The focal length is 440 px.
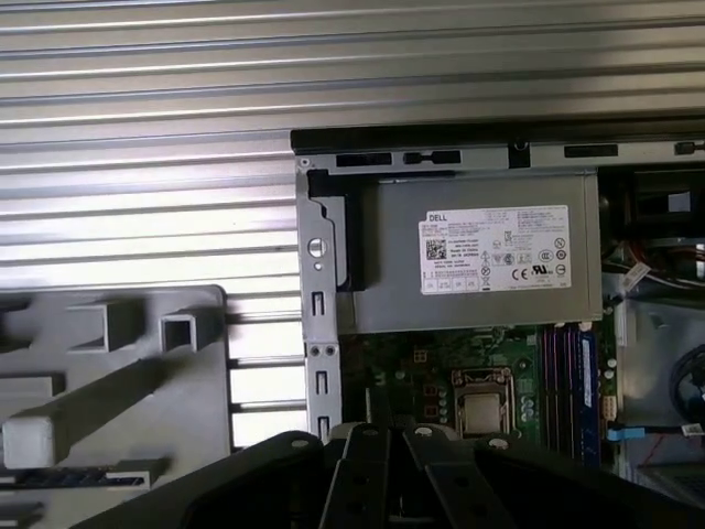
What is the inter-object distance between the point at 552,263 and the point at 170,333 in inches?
11.05

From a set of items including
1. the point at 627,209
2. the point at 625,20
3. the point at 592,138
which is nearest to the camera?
the point at 592,138

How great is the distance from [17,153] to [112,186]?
90mm

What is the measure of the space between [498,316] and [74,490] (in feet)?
1.28

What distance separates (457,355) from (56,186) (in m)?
0.38

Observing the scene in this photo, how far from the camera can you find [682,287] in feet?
1.13

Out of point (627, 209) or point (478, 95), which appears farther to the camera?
point (478, 95)

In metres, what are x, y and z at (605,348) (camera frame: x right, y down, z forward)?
(0.215, 0.068, 0.368)

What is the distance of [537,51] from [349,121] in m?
0.17

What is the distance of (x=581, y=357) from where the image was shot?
0.35m

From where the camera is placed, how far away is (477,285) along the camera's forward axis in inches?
8.81

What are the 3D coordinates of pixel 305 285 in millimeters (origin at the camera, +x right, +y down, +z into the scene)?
(-23, 8, 208)

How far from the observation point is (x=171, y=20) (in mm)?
371

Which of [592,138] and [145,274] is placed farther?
[145,274]

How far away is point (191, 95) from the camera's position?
0.37 m

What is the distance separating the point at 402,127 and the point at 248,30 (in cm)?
23.9

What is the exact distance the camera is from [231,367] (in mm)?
380

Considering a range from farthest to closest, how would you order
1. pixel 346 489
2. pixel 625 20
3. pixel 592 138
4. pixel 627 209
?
pixel 625 20, pixel 627 209, pixel 592 138, pixel 346 489

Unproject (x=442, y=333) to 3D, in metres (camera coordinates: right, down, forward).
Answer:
(0.075, 0.054, 0.365)

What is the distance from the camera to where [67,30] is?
373 mm

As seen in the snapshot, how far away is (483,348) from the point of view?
36.9cm

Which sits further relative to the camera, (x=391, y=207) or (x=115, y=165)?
(x=115, y=165)

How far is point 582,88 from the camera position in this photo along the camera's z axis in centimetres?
37.0
